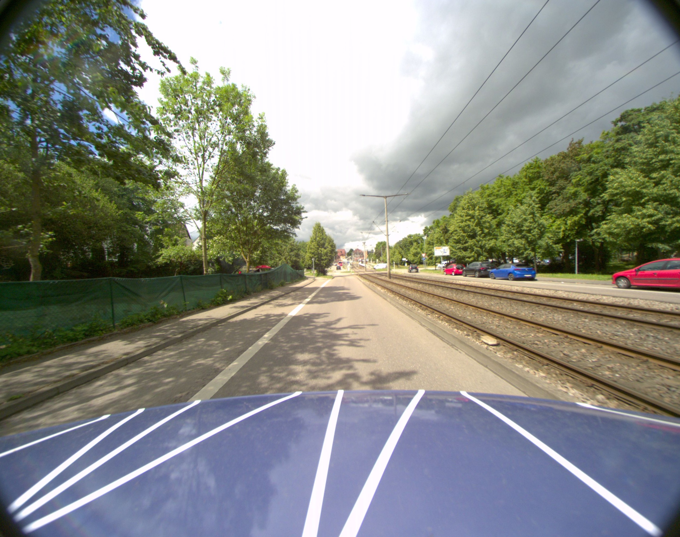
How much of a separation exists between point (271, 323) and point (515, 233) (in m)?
25.2

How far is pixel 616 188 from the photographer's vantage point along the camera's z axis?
13.7 m

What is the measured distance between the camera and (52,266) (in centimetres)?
1912

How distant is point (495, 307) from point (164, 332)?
35.8 ft

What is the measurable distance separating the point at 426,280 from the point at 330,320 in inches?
722

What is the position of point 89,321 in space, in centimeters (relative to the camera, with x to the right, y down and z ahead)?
(-575, 115, 546)

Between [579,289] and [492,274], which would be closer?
[579,289]

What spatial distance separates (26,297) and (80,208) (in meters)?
14.7

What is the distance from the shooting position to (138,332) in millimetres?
6456

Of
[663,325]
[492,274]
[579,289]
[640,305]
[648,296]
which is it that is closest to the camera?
[663,325]

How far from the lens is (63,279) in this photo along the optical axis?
20.0 metres

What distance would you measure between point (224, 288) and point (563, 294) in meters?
15.2

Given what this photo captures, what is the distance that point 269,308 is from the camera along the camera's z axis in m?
10.8

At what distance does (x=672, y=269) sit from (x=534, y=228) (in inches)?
494

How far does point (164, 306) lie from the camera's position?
304 inches

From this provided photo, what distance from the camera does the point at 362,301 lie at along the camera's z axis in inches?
483

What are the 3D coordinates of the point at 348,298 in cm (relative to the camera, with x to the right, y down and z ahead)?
(40, 150, 1295)

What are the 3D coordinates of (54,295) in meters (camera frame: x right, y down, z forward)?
(-5.69, 0.48, 4.74)

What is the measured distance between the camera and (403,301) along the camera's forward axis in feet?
38.8

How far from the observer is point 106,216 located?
52.7ft

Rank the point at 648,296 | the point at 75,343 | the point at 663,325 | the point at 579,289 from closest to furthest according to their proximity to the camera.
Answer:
the point at 75,343 < the point at 663,325 < the point at 648,296 < the point at 579,289

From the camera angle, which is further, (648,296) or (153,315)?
(648,296)

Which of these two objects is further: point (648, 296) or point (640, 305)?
point (648, 296)
